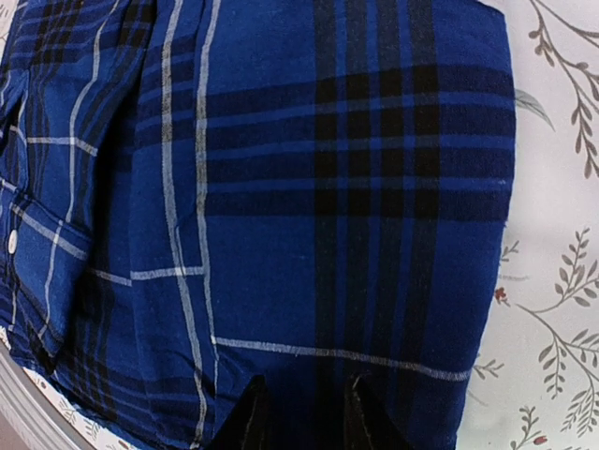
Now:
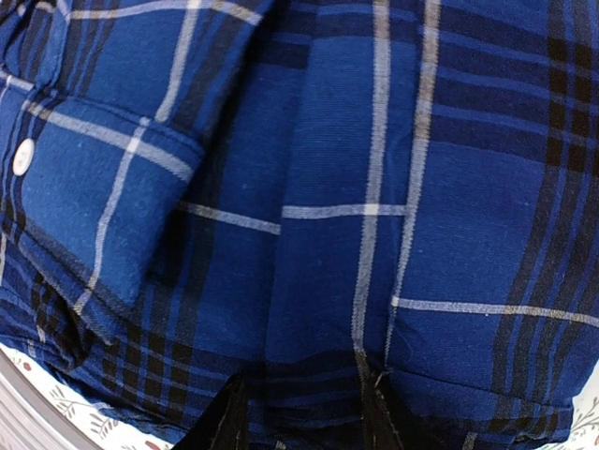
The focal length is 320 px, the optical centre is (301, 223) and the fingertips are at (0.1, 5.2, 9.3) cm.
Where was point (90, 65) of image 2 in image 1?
[41, 178]
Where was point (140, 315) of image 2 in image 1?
[83, 342]
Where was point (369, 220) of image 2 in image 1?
[181, 279]
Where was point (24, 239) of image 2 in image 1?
[19, 294]
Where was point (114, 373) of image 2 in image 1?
[75, 382]
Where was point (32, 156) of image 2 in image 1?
[16, 241]
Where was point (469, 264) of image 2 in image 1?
[264, 312]
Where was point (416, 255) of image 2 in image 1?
[216, 304]
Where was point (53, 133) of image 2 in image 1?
[24, 228]
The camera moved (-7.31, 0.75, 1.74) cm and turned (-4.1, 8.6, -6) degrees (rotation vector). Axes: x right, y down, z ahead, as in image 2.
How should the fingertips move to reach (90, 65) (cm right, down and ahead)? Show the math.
Match in image 1: (41, 178)
Lens distortion: too large to triangulate
Estimated depth ≈ 7.9 cm
Right of the camera ≈ -6.8 cm
Down from the camera ≈ -5.1 cm
From the fingertips = (right, down, depth) - fingertips = (-6.8, -5.1, 7.9) - (0.1, 5.2, 9.3) = (-6.9, -10.3, -1.4) cm
Is that point where the fingertips would close? no
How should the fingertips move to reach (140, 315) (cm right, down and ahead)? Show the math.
Match in image 1: (83, 342)
Lens distortion: too large to triangulate
Estimated depth ≈ 8.6 cm
Right of the camera ≈ -4.9 cm
Down from the camera ≈ 2.8 cm
From the fingertips = (right, down, depth) - fingertips = (-4.9, 2.8, 8.6) - (0.1, 5.2, 9.3) = (-5.0, -2.4, -0.7) cm
Is that point where the fingertips would close? no
